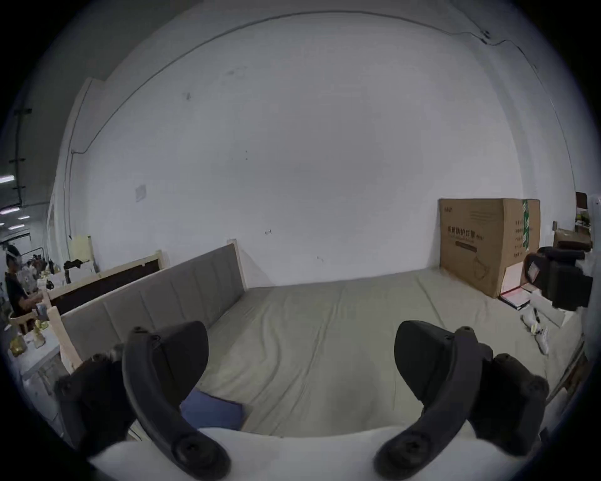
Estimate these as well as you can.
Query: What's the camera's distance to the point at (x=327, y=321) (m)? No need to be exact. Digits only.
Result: 0.74
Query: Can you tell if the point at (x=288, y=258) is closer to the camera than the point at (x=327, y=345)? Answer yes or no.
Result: No.
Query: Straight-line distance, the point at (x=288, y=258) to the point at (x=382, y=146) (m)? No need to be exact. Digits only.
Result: 1.01
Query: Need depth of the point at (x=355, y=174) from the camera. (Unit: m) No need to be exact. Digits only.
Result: 1.07
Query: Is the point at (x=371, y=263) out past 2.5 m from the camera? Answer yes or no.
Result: No.
